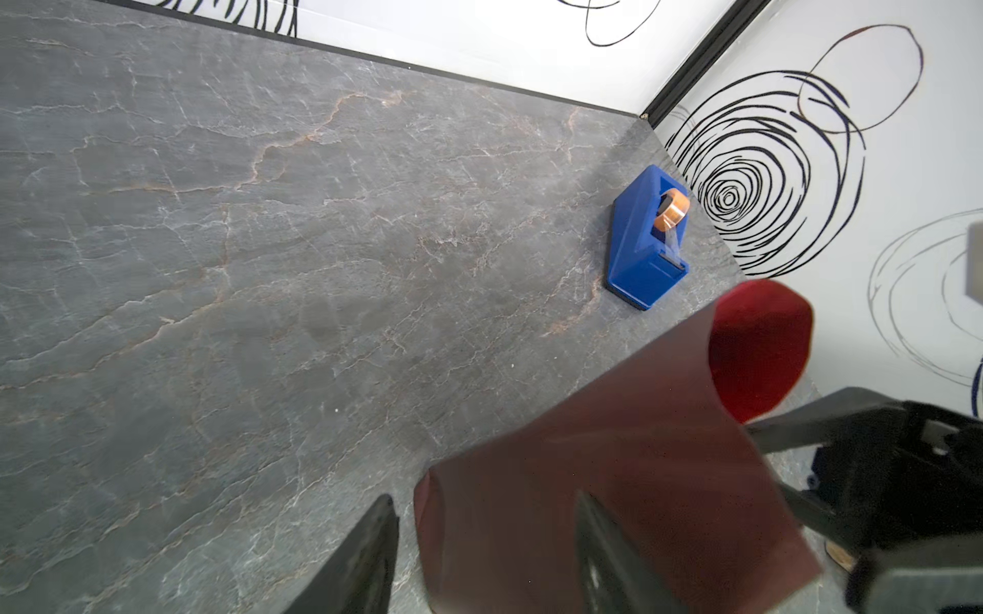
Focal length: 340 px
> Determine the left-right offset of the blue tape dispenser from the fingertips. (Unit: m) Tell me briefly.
Approximately 0.169m right.
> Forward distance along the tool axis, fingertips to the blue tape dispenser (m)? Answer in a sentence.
The blue tape dispenser is 0.296m ahead.
